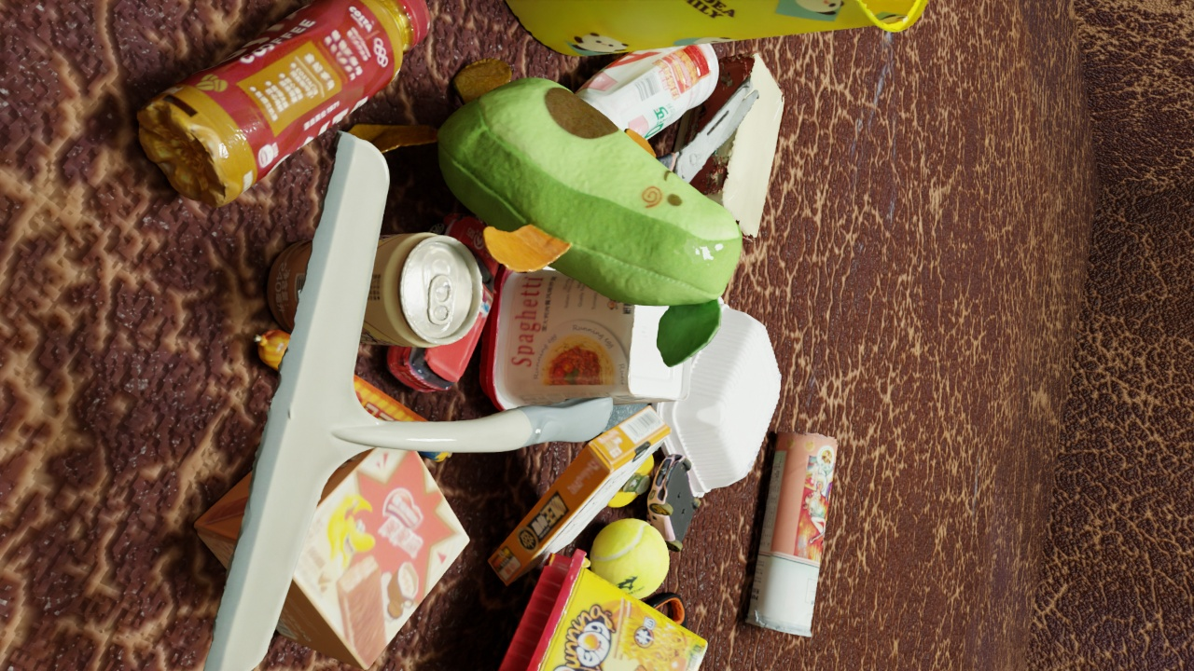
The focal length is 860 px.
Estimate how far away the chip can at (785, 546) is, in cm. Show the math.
Opposite edges: (806, 434), (778, 631)
Actual size across the view ≈ 22.1 cm
Size in the image = √((806 − 778)² + (631 − 434)²) = 199 px
Depth = focal length × actual size ÷ size in the image = 860 × 22.1 ÷ 199 = 95.5 cm
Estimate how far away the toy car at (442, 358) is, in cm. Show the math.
Opposite edges: (483, 223), (411, 388)
Actual size across the view ≈ 11.7 cm
Size in the image = √((483 − 411)² + (388 − 223)²) = 180 px
Depth = focal length × actual size ÷ size in the image = 860 × 11.7 ÷ 180 = 55.9 cm
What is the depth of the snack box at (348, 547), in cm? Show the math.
Opposite edges: (244, 476), (387, 646)
Actual size across the view ≈ 12.3 cm
Size in the image = √((387 − 244)² + (646 − 476)²) = 222 px
Depth = focal length × actual size ÷ size in the image = 860 × 12.3 ÷ 222 = 47.6 cm
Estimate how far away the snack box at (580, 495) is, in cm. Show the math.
Opposite edges: (654, 409), (501, 581)
Actual size across the view ≈ 16.1 cm
Size in the image = √((654 − 501)² + (581 − 409)²) = 230 px
Depth = focal length × actual size ÷ size in the image = 860 × 16.1 ÷ 230 = 60.2 cm
